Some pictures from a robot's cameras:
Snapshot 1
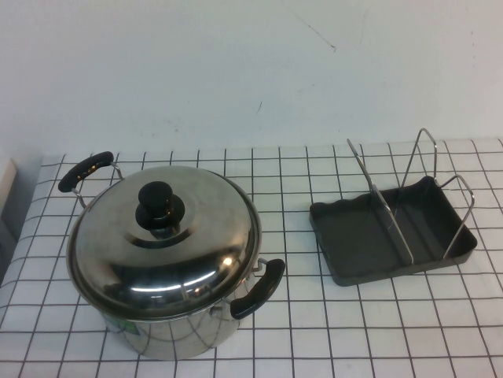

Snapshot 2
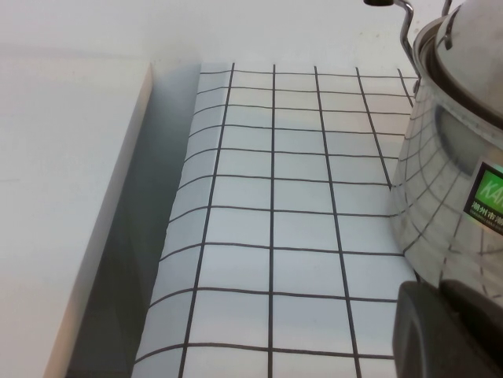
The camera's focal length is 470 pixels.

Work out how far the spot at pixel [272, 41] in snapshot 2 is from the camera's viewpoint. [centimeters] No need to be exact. 57 centimeters.
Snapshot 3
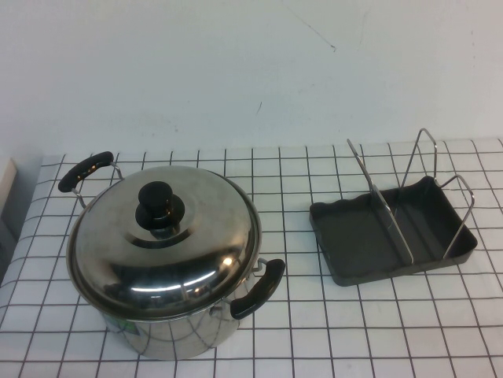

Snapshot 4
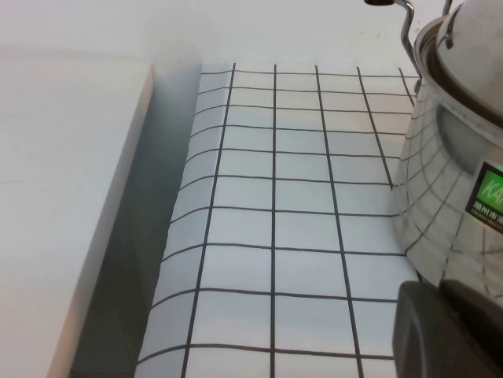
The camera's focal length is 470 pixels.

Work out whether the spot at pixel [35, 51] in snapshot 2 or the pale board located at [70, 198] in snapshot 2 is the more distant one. The spot at pixel [35, 51] in snapshot 2.
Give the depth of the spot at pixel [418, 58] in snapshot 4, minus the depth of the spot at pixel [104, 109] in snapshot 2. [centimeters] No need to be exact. -21 centimeters.
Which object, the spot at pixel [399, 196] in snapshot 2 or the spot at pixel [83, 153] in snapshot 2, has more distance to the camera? The spot at pixel [83, 153] in snapshot 2.
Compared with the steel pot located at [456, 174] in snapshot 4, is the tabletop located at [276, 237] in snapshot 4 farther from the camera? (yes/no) Yes.
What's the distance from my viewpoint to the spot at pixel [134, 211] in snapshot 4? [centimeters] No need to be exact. 72 centimeters.
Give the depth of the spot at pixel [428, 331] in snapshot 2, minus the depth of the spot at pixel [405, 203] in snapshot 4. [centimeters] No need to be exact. -25 centimeters.
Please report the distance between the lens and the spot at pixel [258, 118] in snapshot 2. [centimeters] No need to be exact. 49 centimeters.
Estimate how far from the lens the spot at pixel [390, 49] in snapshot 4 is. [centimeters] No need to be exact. 57 centimeters.
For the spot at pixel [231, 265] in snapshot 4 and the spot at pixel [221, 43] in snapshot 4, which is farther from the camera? The spot at pixel [221, 43] in snapshot 4.
